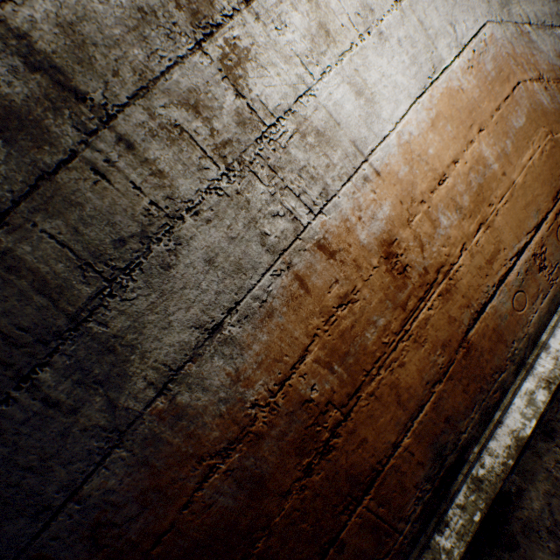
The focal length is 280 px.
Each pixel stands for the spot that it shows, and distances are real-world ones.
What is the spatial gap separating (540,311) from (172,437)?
195 cm

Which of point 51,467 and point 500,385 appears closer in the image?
point 51,467

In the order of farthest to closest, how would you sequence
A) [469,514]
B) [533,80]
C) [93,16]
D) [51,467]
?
1. [533,80]
2. [469,514]
3. [51,467]
4. [93,16]

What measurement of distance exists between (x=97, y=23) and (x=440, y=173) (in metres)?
1.36

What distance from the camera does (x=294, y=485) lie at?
111cm

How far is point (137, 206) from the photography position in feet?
2.90

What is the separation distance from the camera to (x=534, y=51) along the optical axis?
4.76 feet

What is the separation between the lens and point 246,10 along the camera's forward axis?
0.95 m

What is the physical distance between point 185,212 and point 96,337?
0.48 meters

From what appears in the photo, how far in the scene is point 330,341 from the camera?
1136 millimetres

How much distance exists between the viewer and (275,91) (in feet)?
3.33

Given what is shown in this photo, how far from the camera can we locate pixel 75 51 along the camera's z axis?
2.55 ft

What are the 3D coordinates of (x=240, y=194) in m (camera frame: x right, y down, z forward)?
(-0.14, -0.30, 0.99)

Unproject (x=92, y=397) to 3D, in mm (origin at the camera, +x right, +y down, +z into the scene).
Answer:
(-583, 366, 870)

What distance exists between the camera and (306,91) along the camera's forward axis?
41.5 inches

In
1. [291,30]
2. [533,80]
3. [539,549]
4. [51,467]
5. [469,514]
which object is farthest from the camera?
[533,80]

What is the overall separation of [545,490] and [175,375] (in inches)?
67.8

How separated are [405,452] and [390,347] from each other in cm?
51

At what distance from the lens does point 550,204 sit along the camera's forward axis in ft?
5.08

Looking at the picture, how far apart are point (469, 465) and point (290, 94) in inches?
74.5

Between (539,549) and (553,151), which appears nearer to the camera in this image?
(539,549)

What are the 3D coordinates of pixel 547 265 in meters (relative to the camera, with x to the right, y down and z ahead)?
(1.49, -0.08, 1.56)
